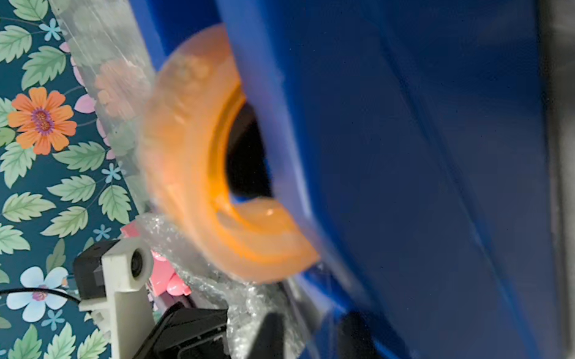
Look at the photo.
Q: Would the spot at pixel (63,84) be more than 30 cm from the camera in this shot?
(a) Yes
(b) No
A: (a)
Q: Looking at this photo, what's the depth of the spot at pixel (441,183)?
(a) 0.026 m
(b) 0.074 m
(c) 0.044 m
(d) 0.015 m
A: (b)
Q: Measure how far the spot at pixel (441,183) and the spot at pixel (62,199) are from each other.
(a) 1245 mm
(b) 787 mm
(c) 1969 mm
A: (b)
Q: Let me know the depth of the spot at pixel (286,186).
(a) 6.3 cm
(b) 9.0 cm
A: (a)
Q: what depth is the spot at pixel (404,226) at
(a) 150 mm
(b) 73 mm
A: (b)
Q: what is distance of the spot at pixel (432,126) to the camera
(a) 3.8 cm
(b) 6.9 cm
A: (b)
